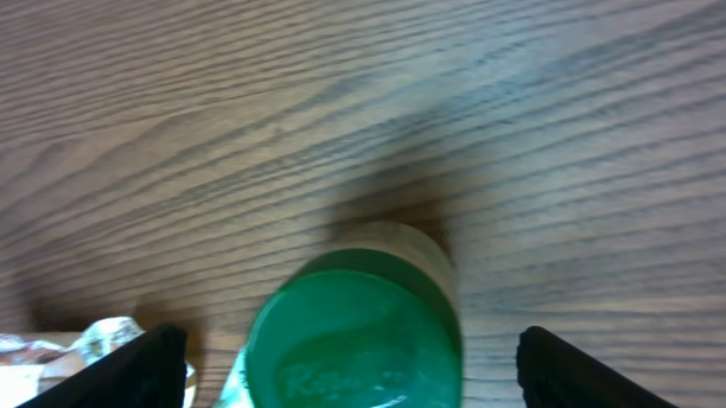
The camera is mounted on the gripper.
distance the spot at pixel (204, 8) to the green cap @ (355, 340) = 18.4 centimetres
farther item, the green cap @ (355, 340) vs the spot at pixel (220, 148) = the spot at pixel (220, 148)
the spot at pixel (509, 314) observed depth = 18.2 centimetres
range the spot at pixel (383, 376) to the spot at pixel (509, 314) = 10.0 centimetres
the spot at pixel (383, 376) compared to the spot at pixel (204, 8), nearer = the spot at pixel (383, 376)
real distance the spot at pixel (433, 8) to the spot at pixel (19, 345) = 26.1 centimetres
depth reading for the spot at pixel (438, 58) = 17.6 centimetres
